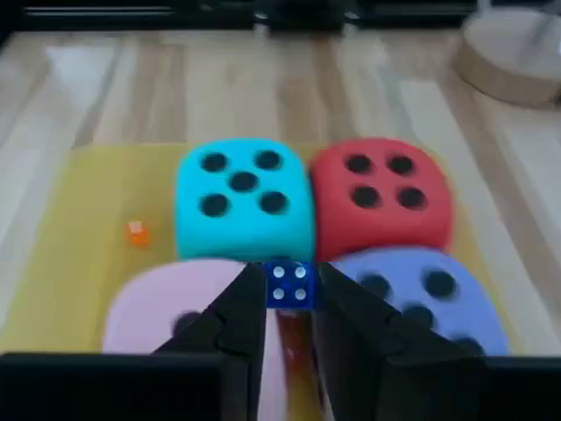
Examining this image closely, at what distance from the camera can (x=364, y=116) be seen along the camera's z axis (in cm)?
38.6

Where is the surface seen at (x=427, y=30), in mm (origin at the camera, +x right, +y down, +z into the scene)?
(183, -225, 489)

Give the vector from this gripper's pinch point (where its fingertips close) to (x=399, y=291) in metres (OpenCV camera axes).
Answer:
(0.053, 0.020, 0.075)

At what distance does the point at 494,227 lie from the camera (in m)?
0.314

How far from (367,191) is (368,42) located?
318 millimetres

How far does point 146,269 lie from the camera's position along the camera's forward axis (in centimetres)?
27.1

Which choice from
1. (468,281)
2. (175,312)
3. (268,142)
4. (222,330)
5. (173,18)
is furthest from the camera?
(173,18)

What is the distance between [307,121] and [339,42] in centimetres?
15.0

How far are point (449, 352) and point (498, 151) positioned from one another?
362 millimetres

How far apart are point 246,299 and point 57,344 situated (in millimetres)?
219

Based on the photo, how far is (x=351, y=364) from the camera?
0.073 m

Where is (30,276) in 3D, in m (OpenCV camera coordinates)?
(-0.143, 0.038, 0.207)

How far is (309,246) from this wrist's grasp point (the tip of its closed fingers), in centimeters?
10.8

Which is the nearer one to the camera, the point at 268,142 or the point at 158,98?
the point at 268,142

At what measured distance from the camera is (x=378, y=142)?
9.67 inches

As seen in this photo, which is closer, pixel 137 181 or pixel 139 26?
pixel 137 181

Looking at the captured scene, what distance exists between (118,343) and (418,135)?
1.058 feet

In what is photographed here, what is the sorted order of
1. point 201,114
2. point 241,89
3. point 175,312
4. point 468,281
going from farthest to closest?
point 241,89 → point 201,114 → point 468,281 → point 175,312

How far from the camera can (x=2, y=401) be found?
0.034 metres

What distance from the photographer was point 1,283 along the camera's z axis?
0.257 meters

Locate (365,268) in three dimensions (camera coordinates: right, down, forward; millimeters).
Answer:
(41, 29, 191)

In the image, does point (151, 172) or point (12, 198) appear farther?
point (12, 198)

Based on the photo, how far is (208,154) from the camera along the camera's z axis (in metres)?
0.233

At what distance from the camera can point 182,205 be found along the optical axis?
0.690 ft

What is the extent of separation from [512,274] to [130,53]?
44.0 centimetres

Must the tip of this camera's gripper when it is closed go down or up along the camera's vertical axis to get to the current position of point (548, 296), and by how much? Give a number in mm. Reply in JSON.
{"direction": "down", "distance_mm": 42}

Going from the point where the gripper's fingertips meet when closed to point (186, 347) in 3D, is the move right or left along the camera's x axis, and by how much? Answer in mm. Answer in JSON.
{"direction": "left", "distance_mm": 17}
